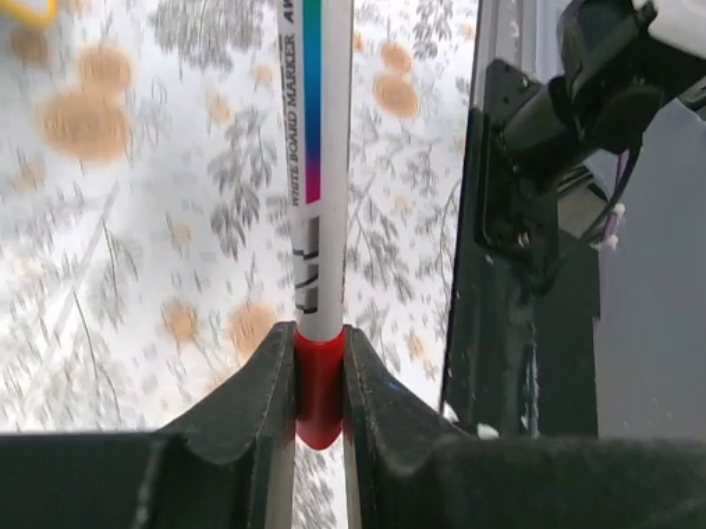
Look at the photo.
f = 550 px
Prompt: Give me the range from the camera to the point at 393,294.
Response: ~33.1 cm

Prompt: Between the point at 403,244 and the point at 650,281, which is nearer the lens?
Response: the point at 403,244

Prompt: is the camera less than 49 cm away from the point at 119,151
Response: yes

